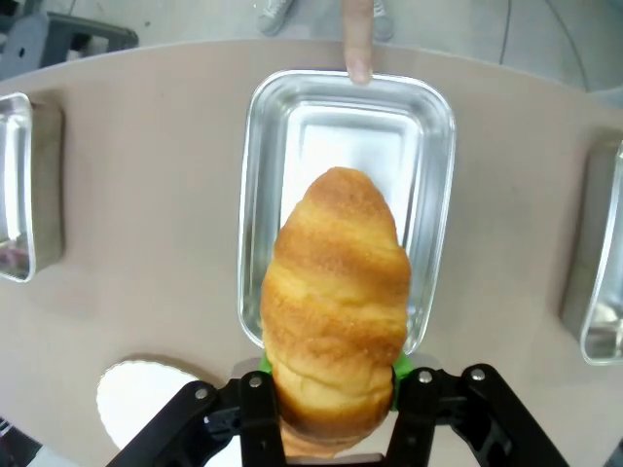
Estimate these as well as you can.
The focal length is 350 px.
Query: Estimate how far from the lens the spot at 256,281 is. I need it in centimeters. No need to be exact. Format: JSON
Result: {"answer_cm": 25}
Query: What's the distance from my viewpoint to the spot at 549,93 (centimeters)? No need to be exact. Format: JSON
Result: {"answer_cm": 22}
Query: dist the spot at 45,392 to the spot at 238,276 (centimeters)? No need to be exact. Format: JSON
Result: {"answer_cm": 42}
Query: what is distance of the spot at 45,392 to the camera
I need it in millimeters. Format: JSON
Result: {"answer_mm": 375}
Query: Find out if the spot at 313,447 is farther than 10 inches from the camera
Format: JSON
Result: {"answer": false}
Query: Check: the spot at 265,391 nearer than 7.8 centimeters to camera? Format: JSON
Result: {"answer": false}
